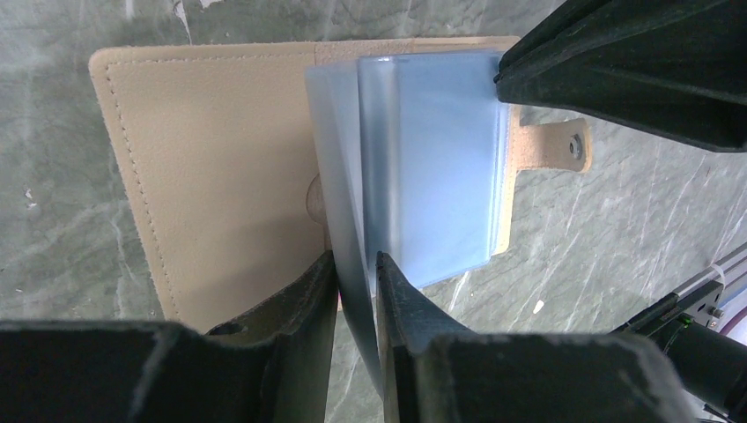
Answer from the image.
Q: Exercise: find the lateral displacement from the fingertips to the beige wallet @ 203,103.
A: 45 mm to the left
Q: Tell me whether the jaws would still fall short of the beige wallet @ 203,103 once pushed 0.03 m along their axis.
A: no
